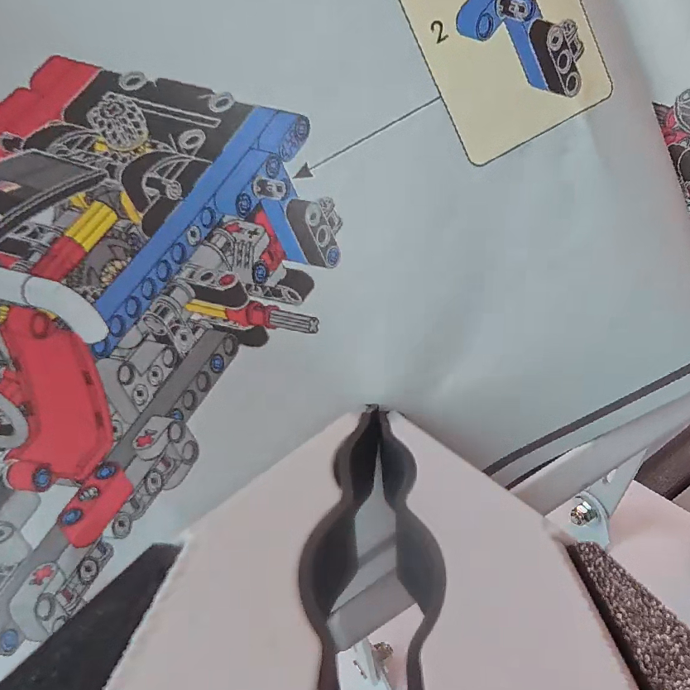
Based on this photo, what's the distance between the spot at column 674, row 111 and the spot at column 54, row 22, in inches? Roughly 5.3 inches.
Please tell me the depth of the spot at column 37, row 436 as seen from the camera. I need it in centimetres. That's 12.7 centimetres.
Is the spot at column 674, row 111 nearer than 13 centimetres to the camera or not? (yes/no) No.
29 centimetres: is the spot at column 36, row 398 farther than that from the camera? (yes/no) No.
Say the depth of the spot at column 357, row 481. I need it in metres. 0.109 metres from the camera.
